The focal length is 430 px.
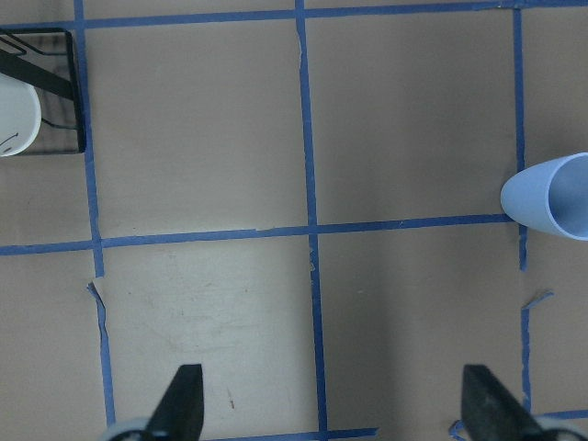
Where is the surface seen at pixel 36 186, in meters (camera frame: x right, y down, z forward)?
(-0.288, -0.039, 0.472)

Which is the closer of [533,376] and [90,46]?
[90,46]

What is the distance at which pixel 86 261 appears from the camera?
0.48m

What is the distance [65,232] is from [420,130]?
414 mm

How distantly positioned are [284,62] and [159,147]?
168mm

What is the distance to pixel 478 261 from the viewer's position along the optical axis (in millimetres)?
491

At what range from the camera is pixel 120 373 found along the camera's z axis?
19.14 inches

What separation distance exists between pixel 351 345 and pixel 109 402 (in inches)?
11.21

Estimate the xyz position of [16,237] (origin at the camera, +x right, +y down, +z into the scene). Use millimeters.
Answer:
(-313, 17, 474)

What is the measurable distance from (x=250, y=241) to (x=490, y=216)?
0.28 m

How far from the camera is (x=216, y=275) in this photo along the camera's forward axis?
48.3 cm

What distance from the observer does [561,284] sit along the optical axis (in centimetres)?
49.6

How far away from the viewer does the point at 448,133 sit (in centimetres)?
48.3

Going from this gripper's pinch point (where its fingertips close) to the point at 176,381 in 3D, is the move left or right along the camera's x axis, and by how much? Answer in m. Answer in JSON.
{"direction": "left", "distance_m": 0.049}

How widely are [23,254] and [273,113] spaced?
321 millimetres

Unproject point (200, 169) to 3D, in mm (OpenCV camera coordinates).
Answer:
(-107, -59, 477)

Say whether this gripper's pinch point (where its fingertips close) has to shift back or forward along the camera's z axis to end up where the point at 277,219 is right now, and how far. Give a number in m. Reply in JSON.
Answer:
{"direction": "forward", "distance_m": 0.322}

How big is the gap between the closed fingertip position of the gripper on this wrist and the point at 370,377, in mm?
364

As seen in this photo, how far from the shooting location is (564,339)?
0.50 meters

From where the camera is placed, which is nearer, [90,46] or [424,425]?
[90,46]

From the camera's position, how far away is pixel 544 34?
0.48 meters

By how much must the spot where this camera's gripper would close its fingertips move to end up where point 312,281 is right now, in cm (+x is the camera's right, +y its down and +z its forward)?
(0.6, 1.0, 32.7)

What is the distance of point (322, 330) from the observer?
1.609 ft

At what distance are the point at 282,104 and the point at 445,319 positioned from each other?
30.8 cm
